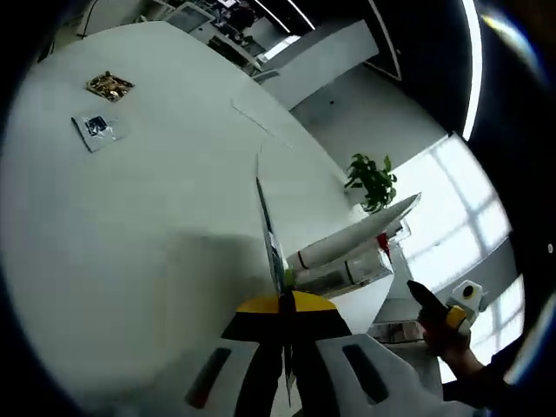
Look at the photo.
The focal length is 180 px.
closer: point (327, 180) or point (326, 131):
point (327, 180)
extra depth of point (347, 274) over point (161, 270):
6.4 cm
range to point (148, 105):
17.0 cm
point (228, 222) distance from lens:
20.1 cm
